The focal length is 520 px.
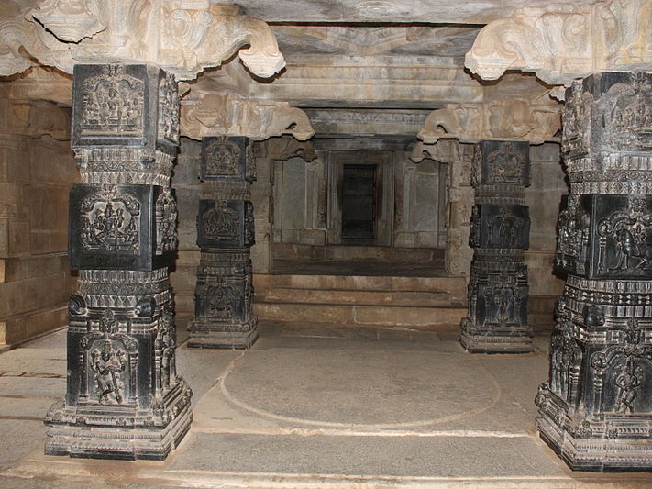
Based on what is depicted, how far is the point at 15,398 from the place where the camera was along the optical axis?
4.48 m

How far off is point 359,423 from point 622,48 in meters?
3.04

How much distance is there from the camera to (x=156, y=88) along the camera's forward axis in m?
3.27

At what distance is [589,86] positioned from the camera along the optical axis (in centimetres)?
323

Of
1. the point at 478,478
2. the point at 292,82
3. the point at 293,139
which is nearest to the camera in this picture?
the point at 478,478

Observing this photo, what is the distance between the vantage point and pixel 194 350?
6204 millimetres

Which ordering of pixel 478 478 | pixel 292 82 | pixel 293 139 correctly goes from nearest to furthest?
pixel 478 478, pixel 292 82, pixel 293 139

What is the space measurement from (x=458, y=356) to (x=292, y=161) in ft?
27.0

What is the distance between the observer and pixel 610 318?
319 centimetres

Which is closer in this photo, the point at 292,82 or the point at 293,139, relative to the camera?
the point at 292,82

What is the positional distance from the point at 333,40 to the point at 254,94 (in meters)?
1.48

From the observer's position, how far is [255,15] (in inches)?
137

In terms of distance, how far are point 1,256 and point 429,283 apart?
608 centimetres

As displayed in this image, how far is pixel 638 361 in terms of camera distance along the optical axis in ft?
10.5

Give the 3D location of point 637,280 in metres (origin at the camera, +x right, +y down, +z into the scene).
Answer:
(1.95, 0.22, 3.18)

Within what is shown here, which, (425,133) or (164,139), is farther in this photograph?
(425,133)

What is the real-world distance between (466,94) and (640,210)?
9.67 ft

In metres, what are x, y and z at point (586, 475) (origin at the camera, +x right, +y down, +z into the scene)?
(1.59, 1.41, 3.12)

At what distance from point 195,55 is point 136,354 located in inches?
76.2

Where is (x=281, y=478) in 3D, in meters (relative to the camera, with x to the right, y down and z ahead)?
(-0.27, 1.39, 3.07)

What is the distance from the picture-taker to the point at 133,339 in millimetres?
3288

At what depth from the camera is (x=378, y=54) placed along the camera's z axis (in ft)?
17.1
